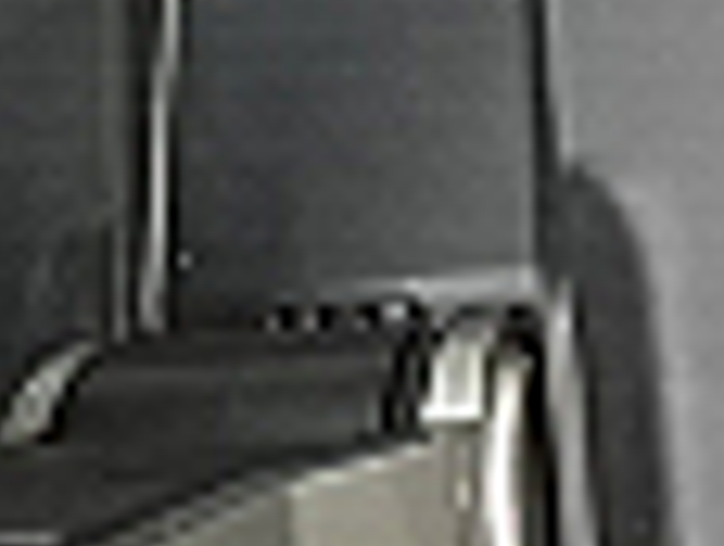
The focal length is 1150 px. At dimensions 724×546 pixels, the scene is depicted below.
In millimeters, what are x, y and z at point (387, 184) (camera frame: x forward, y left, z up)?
(483, -11, 38)

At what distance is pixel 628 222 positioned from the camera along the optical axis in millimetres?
418

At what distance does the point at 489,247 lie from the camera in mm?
457

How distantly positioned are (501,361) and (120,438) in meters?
0.119

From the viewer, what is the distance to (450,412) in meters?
0.335

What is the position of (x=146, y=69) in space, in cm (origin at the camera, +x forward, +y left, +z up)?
(51.8, 9.8, 9.3)

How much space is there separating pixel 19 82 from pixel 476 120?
214mm

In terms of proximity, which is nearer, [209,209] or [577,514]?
[577,514]

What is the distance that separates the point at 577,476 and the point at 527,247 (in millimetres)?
99

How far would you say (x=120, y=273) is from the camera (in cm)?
50.1

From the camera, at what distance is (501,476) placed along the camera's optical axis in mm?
338

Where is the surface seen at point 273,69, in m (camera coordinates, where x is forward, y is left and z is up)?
(0.514, 0.040, 0.092)

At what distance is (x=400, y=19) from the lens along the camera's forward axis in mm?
489

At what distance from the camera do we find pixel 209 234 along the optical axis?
0.519 metres

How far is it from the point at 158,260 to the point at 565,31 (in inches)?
7.95

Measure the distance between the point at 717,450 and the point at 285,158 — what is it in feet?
0.722

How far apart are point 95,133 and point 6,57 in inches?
2.51

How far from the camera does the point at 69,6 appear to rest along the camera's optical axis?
519 millimetres

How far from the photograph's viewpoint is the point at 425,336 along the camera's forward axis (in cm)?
35.8
